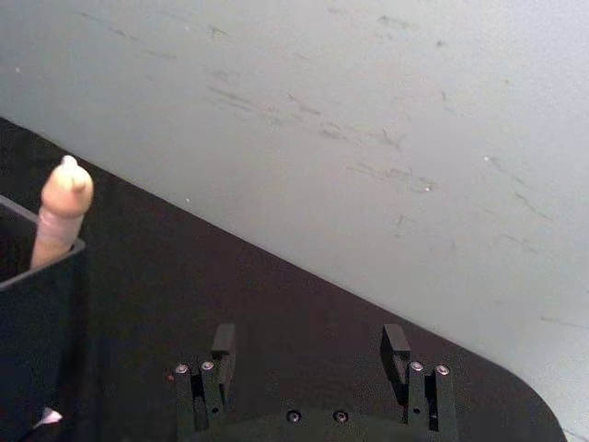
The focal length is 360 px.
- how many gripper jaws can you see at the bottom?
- two jaws
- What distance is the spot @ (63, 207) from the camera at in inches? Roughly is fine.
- 6 inches.
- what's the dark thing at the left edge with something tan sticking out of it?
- it's a black open-topped container.
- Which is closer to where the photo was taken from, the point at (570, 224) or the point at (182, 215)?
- The point at (570, 224).
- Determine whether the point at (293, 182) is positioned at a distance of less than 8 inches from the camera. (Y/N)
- N.
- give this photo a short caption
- empty gripper near a scuffed pale grey surface
